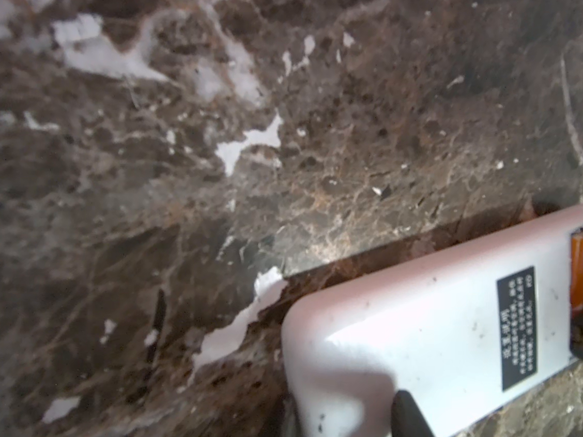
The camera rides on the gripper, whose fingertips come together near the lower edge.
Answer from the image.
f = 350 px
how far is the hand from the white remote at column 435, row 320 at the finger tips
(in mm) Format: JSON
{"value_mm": 36}
